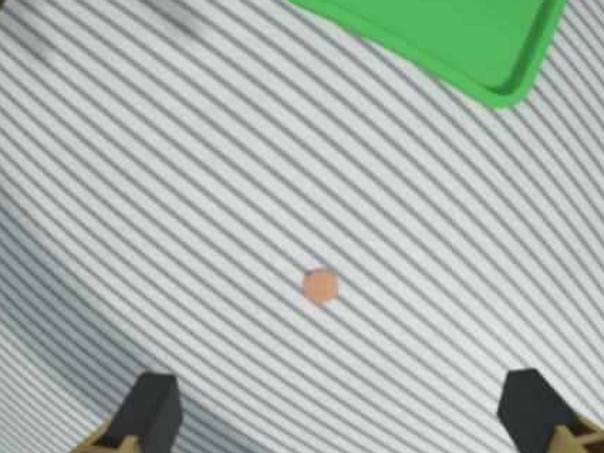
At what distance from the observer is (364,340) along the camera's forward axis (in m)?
0.269

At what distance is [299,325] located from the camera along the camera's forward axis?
0.268 meters

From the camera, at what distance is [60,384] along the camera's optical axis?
28.1cm

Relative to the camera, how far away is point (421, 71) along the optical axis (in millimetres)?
235

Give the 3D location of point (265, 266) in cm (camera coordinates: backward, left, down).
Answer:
(-26.0, 2.3, 2.5)

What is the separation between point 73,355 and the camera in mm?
276

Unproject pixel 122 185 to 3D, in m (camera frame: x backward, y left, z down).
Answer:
(-0.251, 0.114, -0.027)

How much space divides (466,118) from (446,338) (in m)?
0.146

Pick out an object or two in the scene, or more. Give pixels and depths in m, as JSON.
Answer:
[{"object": "coin", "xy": [321, 286], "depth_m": 0.260}]

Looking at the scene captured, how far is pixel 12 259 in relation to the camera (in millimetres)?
261

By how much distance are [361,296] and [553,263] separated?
0.459 feet

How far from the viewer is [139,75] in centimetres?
23.7

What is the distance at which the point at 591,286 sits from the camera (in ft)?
0.855
